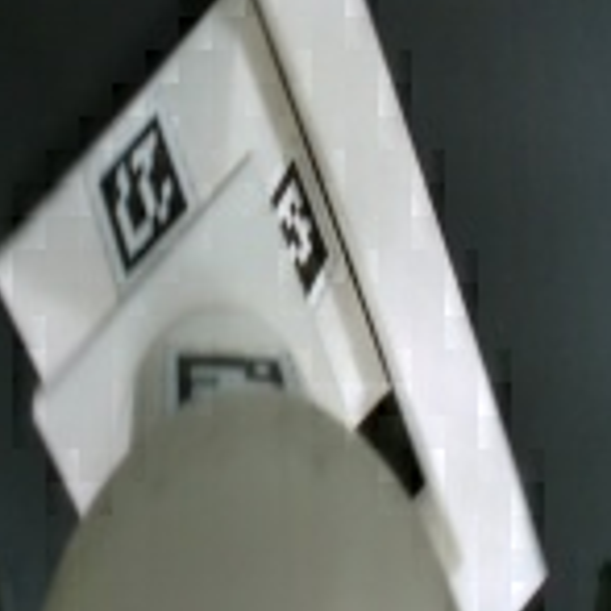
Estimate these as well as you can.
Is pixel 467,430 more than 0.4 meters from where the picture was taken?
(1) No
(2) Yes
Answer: (1) No
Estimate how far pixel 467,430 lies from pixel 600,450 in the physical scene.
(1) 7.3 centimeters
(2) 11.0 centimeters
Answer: (1) 7.3 centimeters
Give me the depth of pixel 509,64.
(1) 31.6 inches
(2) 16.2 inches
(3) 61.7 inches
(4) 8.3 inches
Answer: (4) 8.3 inches
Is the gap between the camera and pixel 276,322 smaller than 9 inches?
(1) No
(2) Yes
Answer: (2) Yes
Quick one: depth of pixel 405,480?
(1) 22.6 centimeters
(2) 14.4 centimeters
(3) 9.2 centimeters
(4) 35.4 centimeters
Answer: (1) 22.6 centimeters
